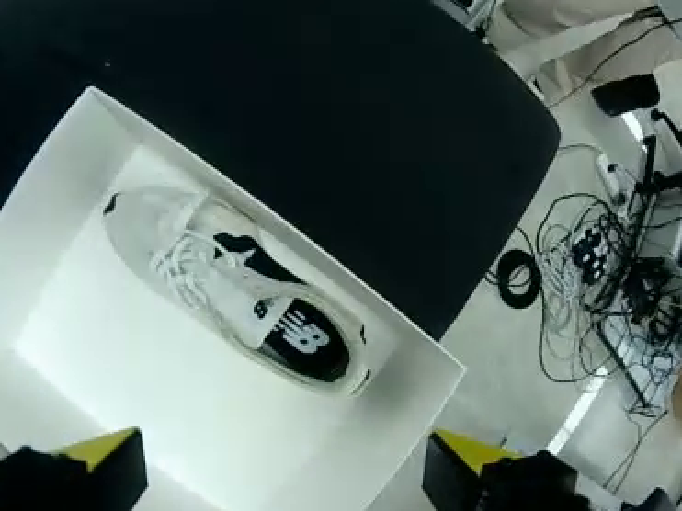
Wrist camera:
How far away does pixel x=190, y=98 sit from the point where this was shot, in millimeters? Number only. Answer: 392
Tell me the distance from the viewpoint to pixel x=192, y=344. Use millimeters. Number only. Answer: 376
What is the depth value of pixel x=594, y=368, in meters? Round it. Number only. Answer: 1.35
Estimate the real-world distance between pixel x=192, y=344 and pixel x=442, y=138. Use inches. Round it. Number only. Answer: 14
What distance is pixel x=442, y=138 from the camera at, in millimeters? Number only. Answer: 440
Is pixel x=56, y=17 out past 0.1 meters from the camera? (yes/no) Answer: yes
